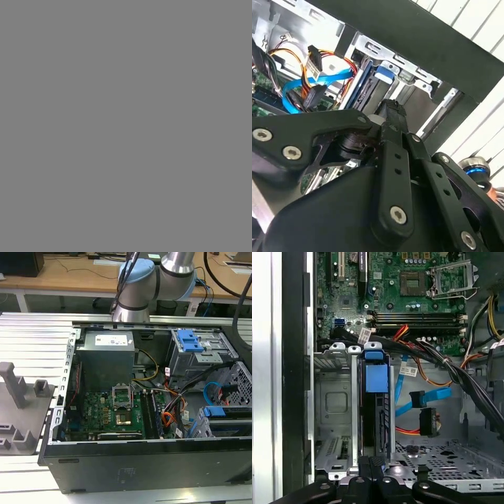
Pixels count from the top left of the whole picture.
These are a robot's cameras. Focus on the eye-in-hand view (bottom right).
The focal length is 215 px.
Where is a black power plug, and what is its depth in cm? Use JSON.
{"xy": [428, 421], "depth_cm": 18.7}
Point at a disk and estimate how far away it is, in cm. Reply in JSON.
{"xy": [373, 414], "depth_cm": 20.9}
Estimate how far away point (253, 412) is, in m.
0.361
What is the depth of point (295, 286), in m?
0.189
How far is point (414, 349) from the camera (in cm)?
29.0
